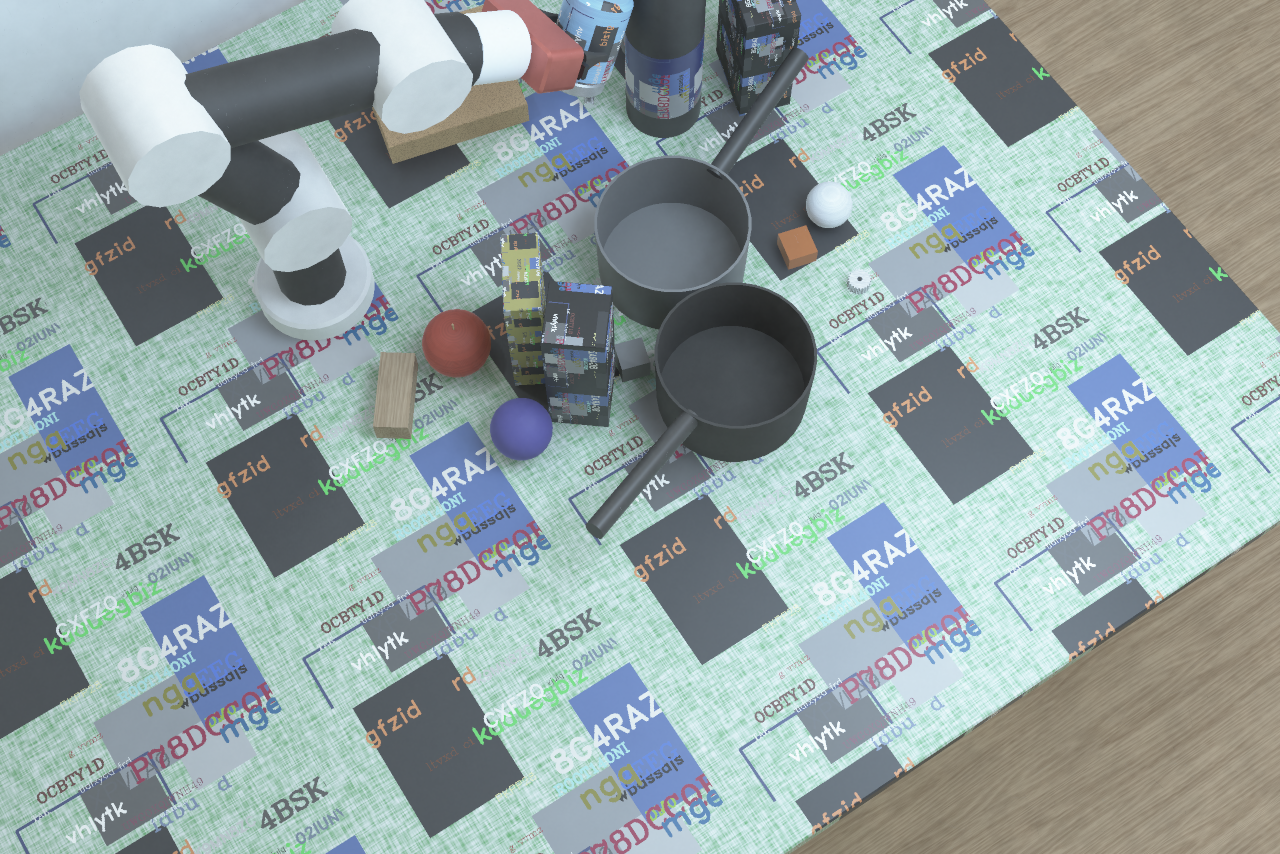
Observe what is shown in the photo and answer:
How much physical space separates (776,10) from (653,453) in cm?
51.7

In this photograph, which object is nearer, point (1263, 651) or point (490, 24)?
point (490, 24)

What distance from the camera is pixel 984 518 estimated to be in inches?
74.43

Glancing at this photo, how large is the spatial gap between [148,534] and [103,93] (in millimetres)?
510

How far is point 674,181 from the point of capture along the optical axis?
2.002 m

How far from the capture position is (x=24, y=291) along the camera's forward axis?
2.003 metres

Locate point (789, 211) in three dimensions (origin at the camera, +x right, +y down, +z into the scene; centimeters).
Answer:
(17.1, -24.6, 204.2)

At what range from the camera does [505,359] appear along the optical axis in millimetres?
1967

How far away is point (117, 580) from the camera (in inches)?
73.45

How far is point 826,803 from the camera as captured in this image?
1770mm

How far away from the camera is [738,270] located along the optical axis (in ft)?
6.337

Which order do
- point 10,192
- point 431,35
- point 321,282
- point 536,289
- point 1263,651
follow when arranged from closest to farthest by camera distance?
point 431,35 < point 536,289 < point 321,282 < point 10,192 < point 1263,651

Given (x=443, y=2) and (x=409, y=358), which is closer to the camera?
(x=409, y=358)

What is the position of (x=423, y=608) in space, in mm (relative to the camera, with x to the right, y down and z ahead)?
(-225, 188, 1852)

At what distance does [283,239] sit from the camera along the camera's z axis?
1782 mm

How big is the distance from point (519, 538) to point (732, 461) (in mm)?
242

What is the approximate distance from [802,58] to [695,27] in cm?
14.0
